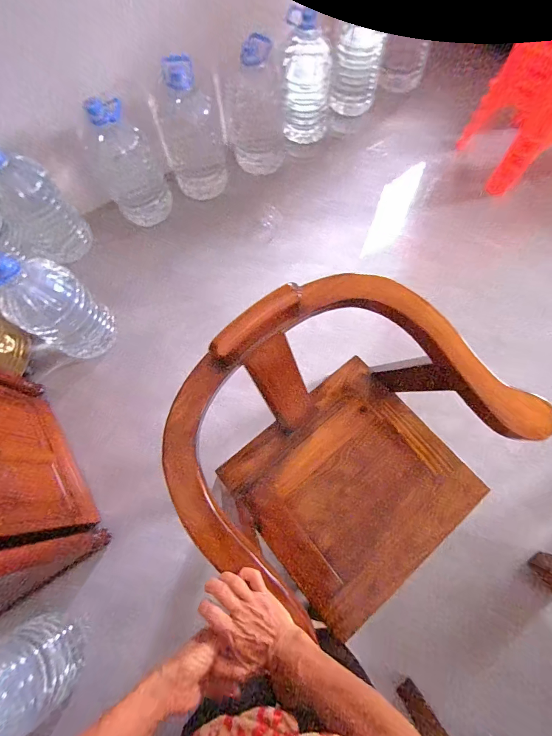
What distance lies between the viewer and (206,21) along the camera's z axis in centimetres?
145.4

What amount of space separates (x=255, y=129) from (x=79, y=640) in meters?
2.12

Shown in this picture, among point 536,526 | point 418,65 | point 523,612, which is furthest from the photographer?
point 418,65

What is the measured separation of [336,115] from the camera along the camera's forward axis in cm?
166.8

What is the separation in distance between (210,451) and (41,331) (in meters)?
0.72

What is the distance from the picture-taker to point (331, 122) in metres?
1.69

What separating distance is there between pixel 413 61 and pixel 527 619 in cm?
232.0

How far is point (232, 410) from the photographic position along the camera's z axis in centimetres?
121.4

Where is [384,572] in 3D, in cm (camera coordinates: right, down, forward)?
(23.7, 44.6, 73.7)

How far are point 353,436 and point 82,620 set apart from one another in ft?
3.34

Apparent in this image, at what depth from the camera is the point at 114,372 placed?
1368 millimetres

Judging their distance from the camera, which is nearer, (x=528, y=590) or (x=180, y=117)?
(x=528, y=590)

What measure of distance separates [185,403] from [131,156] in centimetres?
128.9

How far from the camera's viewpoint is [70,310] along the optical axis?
112.5 cm

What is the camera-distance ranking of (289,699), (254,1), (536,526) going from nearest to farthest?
(289,699) → (536,526) → (254,1)

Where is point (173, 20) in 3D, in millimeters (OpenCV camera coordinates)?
(-443, -1494, 1455)

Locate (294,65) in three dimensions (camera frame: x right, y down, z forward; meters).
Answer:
(0.073, -1.223, 1.366)

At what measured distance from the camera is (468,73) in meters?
1.73

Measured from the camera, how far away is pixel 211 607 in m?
0.44

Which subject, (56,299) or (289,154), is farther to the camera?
(289,154)

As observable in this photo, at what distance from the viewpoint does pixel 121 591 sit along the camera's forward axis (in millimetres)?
1121

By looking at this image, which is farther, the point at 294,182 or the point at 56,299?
the point at 294,182

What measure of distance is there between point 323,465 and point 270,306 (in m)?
0.48
